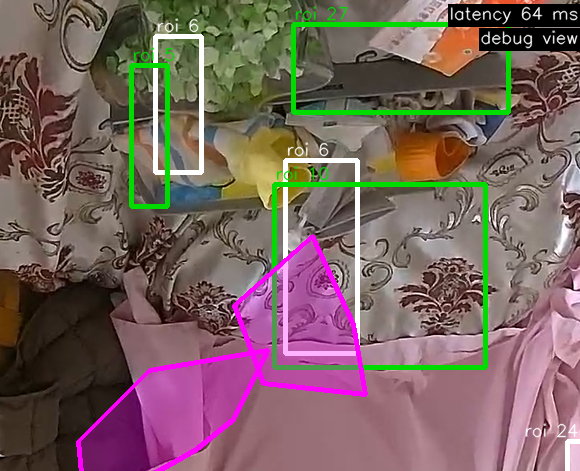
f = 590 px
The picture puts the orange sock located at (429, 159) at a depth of 20.4 in.
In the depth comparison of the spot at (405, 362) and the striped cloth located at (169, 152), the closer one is the striped cloth located at (169, 152).
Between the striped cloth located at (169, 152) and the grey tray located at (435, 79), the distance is 9.1 in.
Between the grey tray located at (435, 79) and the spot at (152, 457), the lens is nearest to the grey tray located at (435, 79).
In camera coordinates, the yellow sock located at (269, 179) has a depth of 17.3 in.
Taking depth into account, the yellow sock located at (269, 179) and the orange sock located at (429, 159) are 6.4 in apart.
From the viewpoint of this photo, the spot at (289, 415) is 47.2 in away.
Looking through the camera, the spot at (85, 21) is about 13.2 in away.
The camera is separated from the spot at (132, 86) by 15.7 in.
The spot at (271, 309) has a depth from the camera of 34.1 in.
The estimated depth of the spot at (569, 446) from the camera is 47.0 in.
